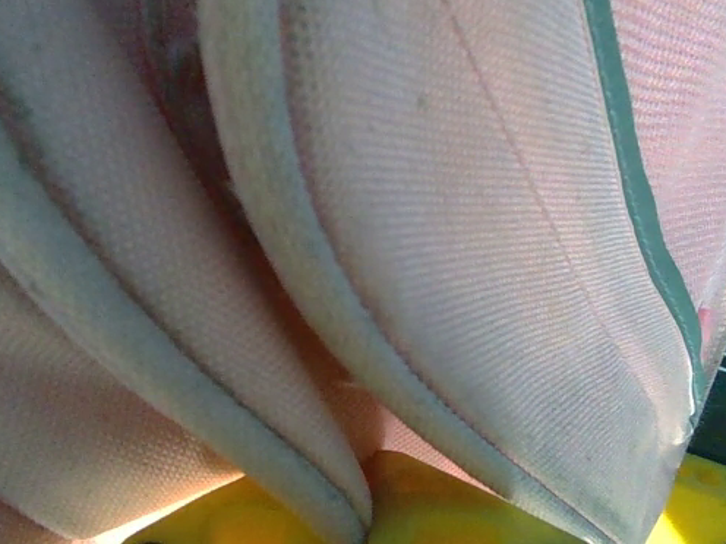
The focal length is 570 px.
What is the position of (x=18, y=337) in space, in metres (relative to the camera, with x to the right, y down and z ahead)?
(-0.038, 0.007, 0.062)

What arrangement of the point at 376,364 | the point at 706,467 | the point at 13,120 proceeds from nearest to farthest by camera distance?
the point at 13,120 < the point at 376,364 < the point at 706,467

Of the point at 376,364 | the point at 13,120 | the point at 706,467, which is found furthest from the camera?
the point at 706,467

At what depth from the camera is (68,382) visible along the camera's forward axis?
6.6cm

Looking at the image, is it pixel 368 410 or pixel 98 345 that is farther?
pixel 368 410

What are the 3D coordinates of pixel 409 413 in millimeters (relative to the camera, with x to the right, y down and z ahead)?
(6, 20, 79)

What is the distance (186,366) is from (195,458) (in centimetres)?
1.9

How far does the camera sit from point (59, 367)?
0.213 feet

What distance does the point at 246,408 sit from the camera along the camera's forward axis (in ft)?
0.214

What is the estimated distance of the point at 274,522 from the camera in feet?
0.228

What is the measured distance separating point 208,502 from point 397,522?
24mm

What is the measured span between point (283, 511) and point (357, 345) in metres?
0.023

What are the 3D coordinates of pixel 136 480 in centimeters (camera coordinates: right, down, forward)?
(-3.0, 2.8, 7.4)

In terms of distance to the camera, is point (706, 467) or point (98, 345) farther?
point (706, 467)

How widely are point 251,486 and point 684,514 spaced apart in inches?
8.01

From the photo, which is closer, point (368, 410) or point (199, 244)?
point (199, 244)

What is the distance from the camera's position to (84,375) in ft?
0.217

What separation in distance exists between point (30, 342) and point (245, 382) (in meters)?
0.025

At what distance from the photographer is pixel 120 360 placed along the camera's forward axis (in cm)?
5.8

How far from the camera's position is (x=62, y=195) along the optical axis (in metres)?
0.054

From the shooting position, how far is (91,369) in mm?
66

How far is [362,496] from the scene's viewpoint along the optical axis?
7.1 centimetres
